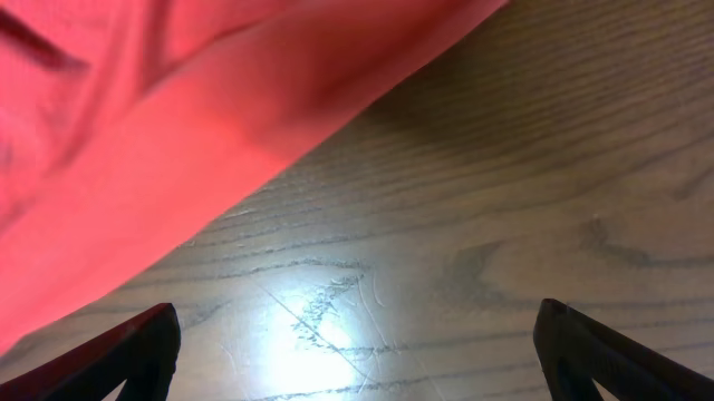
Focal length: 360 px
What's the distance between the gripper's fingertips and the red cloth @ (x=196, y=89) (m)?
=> Approximately 0.155 metres.
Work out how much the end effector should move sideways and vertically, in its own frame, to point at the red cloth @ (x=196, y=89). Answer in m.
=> Left 0.083 metres / up 0.045 metres.
